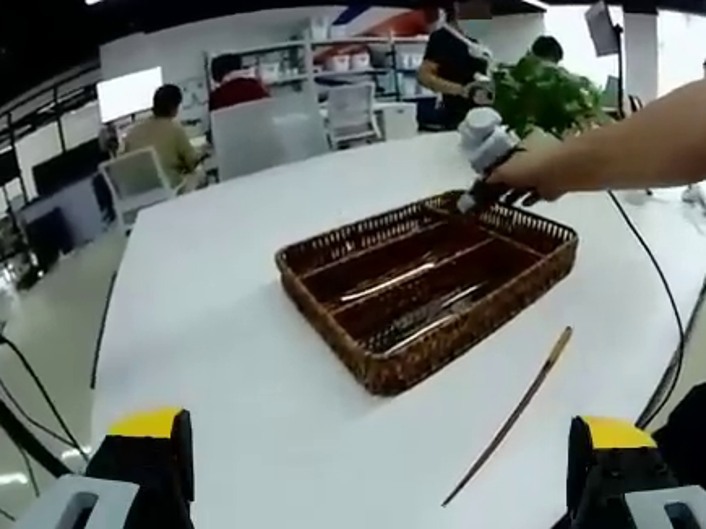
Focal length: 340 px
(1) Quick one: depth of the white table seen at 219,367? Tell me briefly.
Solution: Depth: 0.35m.
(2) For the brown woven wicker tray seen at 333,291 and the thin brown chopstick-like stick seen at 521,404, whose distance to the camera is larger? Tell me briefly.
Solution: That would be the brown woven wicker tray.
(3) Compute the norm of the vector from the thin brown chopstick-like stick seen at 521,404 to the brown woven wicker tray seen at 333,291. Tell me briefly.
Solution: The distance is about 0.25m.
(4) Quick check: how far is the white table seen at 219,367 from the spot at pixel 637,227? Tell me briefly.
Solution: Close to 0.72m.
